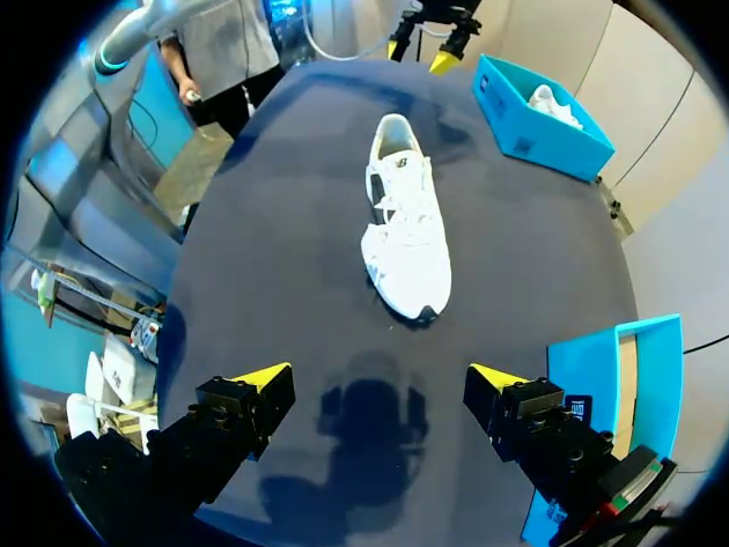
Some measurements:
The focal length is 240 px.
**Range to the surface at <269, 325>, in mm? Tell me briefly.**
318 mm from the camera.

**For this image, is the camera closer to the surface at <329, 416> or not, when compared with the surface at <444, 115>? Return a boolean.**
true

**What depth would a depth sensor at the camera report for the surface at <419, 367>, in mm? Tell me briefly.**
Looks like 289 mm.

